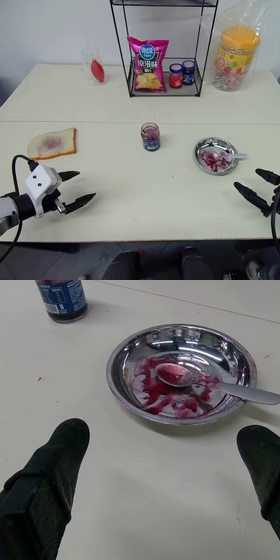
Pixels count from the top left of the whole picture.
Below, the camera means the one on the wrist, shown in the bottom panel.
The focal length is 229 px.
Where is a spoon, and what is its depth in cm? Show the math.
Position in the image: (219, 386)
Endpoints: (155, 369), (272, 404)
Span in pixels = sqrt((272 - 155)^2 + (404 - 369)^2) = 122 px
Actual span ≈ 11.6 cm
Distance = focal length * actual span / span in pixels = 229 * 11.6 / 122 = 21.8 cm
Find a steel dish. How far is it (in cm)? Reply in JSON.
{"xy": [131, 350], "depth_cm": 25.3}
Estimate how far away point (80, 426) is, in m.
0.096
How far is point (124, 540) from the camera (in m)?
0.148
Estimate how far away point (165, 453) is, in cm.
18.9
